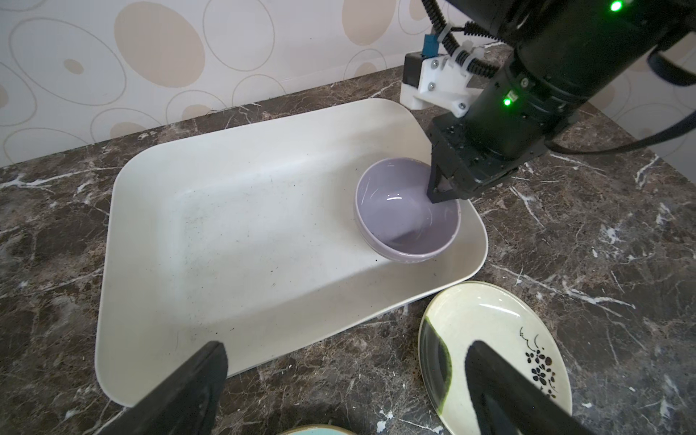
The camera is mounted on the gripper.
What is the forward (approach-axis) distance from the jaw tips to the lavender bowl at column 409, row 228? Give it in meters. Approximately 0.201m.
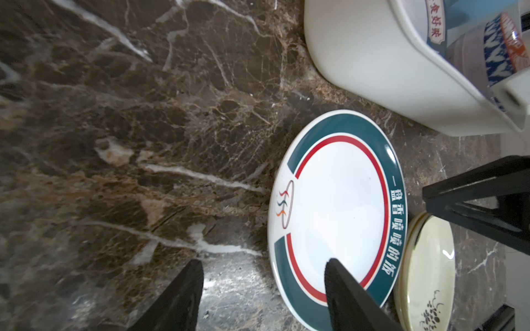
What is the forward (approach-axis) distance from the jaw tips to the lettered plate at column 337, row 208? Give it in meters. Approximately 0.081m.
